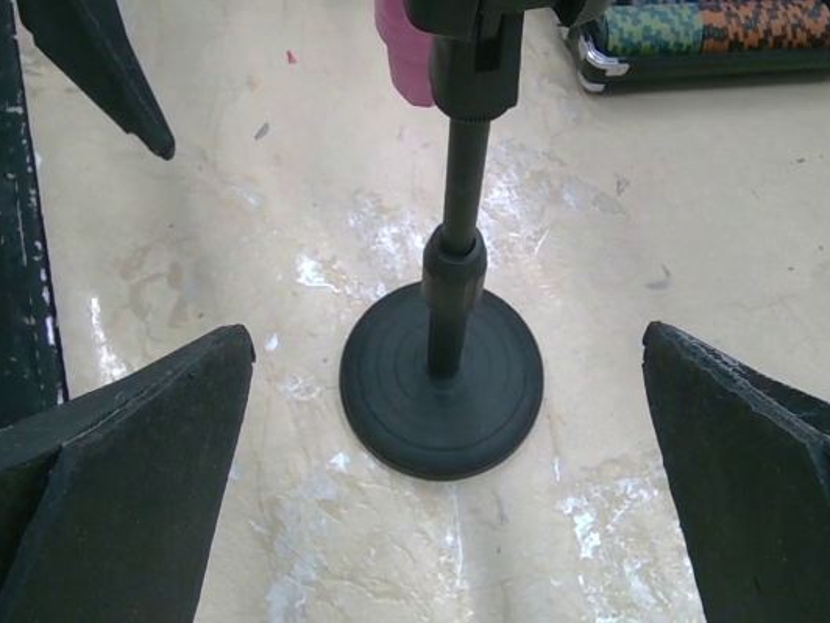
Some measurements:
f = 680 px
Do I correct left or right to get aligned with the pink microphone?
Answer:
left
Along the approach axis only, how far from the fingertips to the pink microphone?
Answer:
around 11.0 centimetres
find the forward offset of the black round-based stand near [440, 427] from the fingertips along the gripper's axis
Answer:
around 9.2 centimetres
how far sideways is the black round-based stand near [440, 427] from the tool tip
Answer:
left: 0.3 centimetres
